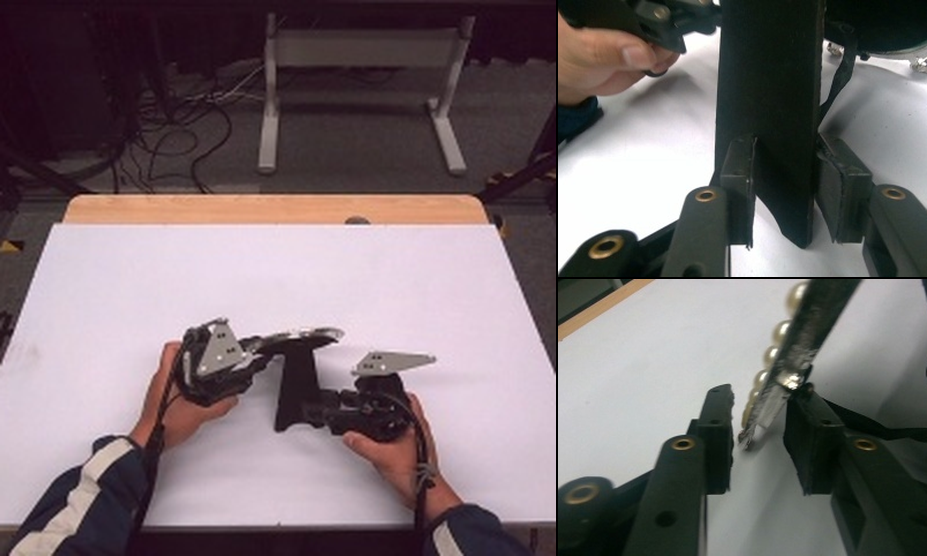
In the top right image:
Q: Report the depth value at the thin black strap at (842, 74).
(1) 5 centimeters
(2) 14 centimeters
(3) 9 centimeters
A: (2)
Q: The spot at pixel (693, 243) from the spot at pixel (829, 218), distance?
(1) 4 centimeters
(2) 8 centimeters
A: (1)
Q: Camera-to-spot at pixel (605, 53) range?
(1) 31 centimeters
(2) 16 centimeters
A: (2)
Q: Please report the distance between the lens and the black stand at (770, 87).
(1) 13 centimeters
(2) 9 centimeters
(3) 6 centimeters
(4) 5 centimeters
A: (2)
